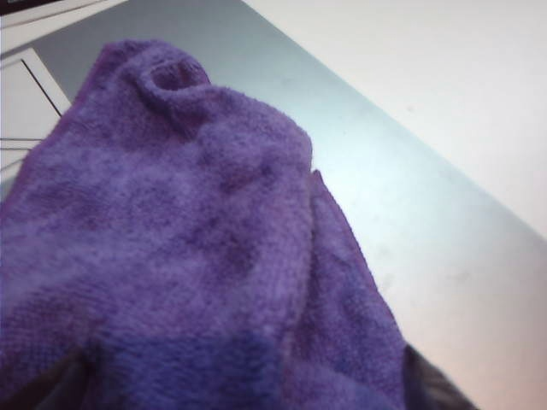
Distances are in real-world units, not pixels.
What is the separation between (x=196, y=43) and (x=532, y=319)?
0.767ft

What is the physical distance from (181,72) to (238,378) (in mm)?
156

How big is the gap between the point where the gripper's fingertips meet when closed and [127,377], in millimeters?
36

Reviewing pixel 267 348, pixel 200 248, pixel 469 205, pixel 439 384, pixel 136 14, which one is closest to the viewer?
pixel 439 384

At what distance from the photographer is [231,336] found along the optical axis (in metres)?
0.114

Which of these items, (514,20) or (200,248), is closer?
(200,248)

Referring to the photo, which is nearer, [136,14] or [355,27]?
[136,14]

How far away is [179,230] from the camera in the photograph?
15.0cm

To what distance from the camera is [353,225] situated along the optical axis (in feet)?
0.591

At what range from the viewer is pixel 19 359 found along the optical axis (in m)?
0.113

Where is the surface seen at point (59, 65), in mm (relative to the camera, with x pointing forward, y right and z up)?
(238, -135, 86)

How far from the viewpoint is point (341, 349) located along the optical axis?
136 millimetres

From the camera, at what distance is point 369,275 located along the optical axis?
0.528 ft

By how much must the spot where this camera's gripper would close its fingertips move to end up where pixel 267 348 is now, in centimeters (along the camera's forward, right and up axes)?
(1.6, 0.5, -0.3)

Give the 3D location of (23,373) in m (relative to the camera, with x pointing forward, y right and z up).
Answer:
(0.111, -0.074, -0.048)

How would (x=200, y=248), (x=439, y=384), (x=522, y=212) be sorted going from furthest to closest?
(x=522, y=212)
(x=200, y=248)
(x=439, y=384)

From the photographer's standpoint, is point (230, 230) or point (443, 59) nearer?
point (230, 230)

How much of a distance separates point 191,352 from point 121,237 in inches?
2.27

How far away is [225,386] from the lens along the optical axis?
107 millimetres

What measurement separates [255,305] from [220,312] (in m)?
0.012

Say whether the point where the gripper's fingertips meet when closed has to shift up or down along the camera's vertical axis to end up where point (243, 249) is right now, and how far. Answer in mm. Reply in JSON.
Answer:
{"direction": "up", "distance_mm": 22}

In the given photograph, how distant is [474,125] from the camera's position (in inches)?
9.42

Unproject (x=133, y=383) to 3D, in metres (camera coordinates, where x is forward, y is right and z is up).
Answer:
(0.107, -0.040, -0.049)

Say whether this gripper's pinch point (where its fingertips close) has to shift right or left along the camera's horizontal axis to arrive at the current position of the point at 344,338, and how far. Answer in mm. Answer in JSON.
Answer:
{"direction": "right", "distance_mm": 32}

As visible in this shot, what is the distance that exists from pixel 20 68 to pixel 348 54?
21.1 cm

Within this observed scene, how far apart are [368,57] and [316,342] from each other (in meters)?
0.209

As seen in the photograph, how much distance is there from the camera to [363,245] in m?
0.175
